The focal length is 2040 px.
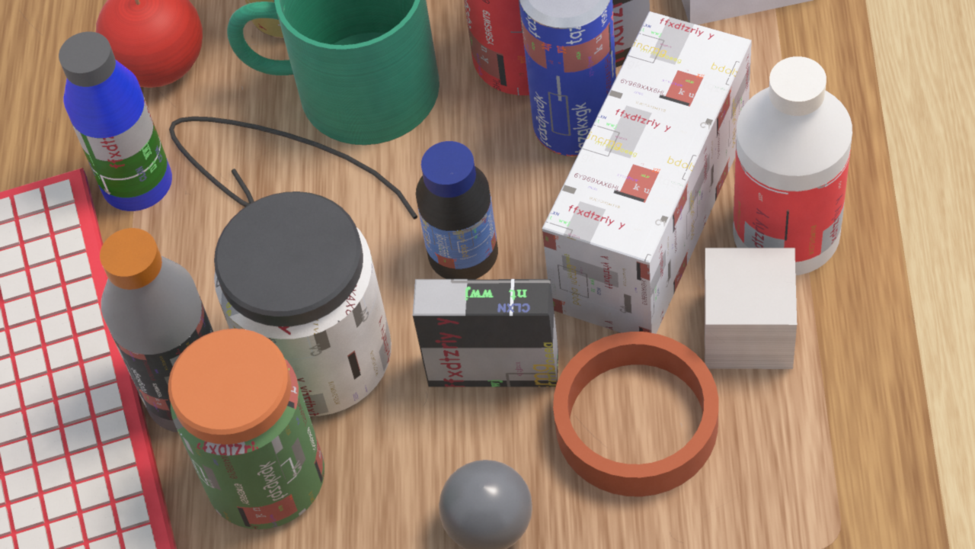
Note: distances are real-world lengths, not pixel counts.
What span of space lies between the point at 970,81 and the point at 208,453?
4.190ft

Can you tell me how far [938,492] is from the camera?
111.8 centimetres

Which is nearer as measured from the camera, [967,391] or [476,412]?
[476,412]

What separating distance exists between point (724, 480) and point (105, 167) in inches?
16.29

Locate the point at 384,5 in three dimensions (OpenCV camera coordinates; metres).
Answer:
(-0.065, -0.170, 1.291)

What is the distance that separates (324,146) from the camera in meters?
1.27

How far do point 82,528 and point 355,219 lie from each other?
25.3 cm

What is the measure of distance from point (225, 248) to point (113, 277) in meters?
0.07

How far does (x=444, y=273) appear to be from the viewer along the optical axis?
1212 millimetres

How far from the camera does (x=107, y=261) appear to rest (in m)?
1.06

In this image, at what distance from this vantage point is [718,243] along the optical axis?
3.986 ft

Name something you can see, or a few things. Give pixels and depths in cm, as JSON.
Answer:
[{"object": "bottle", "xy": [149, 314], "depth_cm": 107.8}, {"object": "ball", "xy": [485, 505], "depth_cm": 108.3}]

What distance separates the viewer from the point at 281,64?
1.28 meters

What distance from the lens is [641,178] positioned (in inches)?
44.74

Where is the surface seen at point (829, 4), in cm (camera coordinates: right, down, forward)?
(21.9, -17.2, 130.4)

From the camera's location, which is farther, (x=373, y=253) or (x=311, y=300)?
(x=373, y=253)

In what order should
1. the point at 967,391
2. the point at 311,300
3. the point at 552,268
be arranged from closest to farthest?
1. the point at 311,300
2. the point at 552,268
3. the point at 967,391

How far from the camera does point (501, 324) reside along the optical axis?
1114mm
